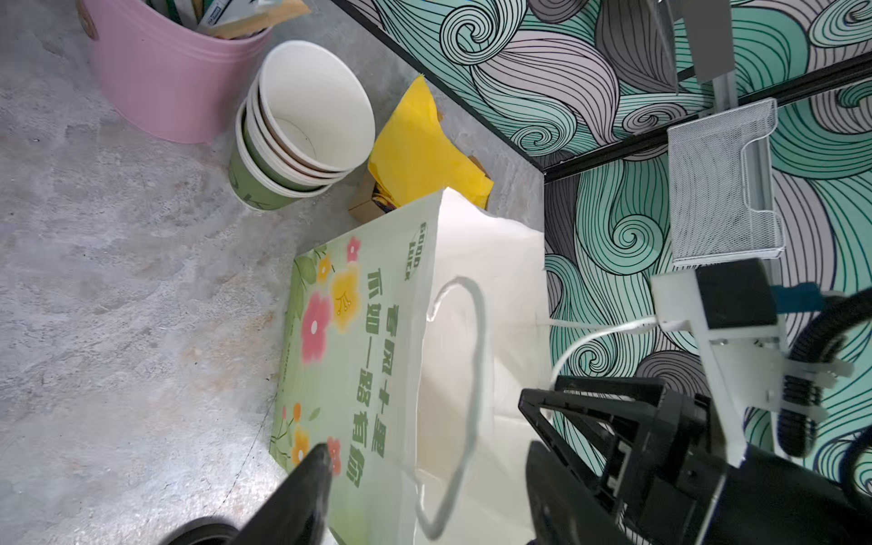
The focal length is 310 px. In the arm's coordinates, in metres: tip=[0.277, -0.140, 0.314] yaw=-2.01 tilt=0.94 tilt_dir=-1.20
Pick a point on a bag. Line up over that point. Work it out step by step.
Bag: pixel (379, 373)
Spot straight below the gripper: (227, 368)
Gap right in the image ≈ 0.032 m
Gap up in the image ≈ 0.013 m
Image right, in the arm's axes = (cos(yaw), sin(yaw)) = (cos(-2.01), sin(-2.01)) = (-0.425, -0.905)
Image up, in the arm's axes = (-sin(yaw), cos(yaw)) = (0.905, -0.425)
Move = gap right × image right + gap up × image up = 0.032 × (-0.425, -0.905) + 0.013 × (0.905, -0.425) = (-0.002, -0.034) m
Target = tip + move = (0.277, -0.140) + (-0.002, -0.034) = (0.275, -0.174) m
Distance to move = √((-0.002)² + (-0.034)²) = 0.034 m
Lined up to begin with (within 0.02 m)? 0.034 ≥ 0.02, so no
